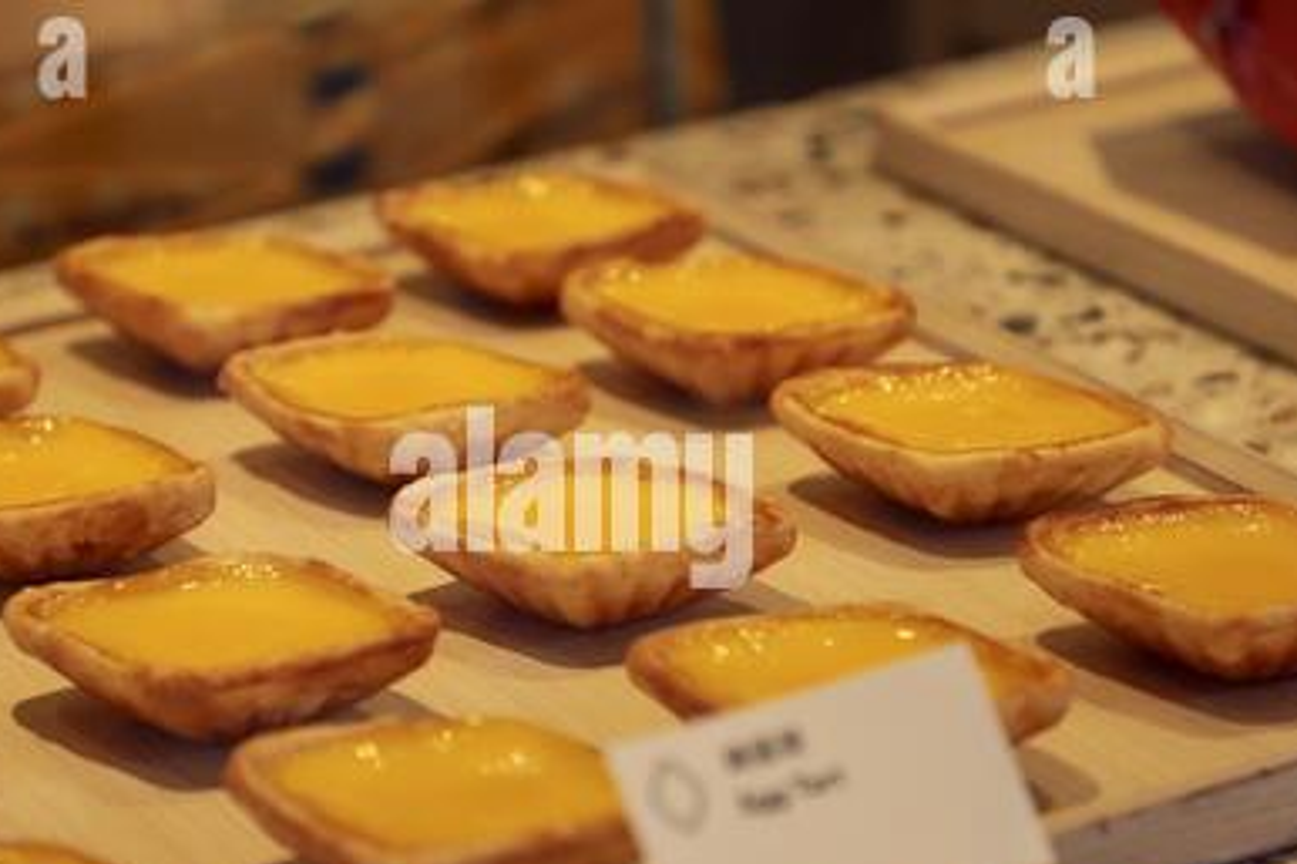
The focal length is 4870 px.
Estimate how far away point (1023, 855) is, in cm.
82.9
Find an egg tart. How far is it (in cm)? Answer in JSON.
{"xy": [831, 657], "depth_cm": 92.9}
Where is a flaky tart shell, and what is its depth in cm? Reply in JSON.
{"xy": [1013, 704], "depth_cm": 90.3}
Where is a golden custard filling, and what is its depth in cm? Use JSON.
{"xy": [223, 616], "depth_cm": 94.9}
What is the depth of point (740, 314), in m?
1.111
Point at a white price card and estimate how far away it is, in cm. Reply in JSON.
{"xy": [831, 808], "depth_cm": 81.4}
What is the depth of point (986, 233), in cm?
125.9
